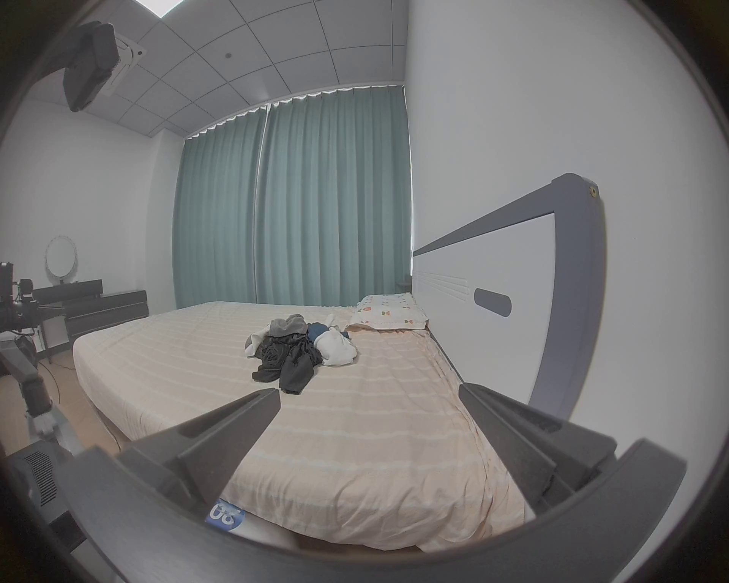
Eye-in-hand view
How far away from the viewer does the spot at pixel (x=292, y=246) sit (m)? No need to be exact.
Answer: 2.01
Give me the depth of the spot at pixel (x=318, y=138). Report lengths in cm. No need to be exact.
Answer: 181
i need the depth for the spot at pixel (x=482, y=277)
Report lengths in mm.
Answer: 411
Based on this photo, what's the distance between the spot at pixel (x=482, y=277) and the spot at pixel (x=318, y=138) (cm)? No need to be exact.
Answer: 231
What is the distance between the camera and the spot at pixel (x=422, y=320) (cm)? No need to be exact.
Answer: 99
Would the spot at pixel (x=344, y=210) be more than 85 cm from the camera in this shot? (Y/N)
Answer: Y
